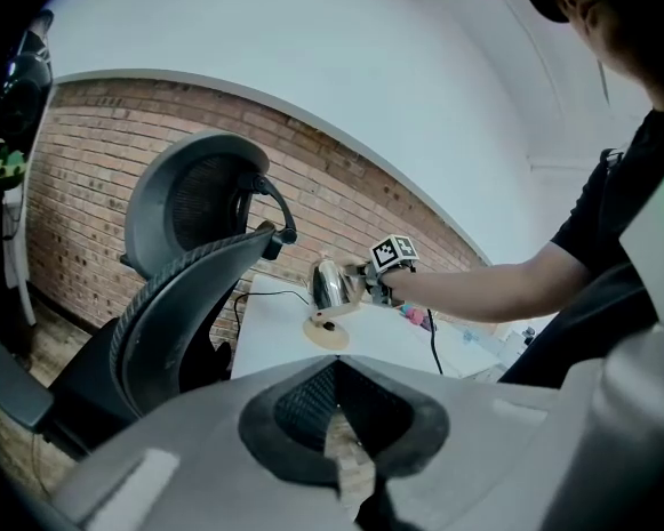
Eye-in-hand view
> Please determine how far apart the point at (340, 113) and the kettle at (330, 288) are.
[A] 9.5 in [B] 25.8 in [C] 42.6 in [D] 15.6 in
B
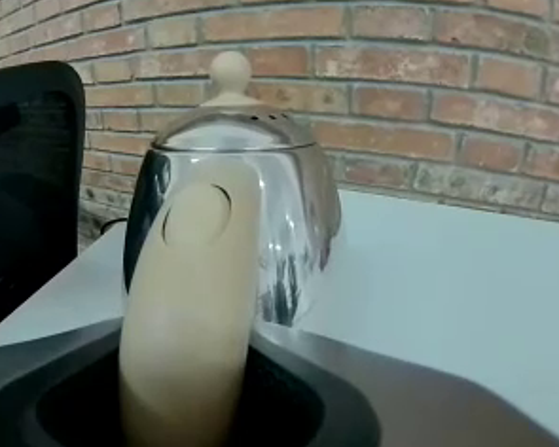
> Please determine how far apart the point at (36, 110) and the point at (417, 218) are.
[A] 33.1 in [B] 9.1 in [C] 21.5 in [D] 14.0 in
C
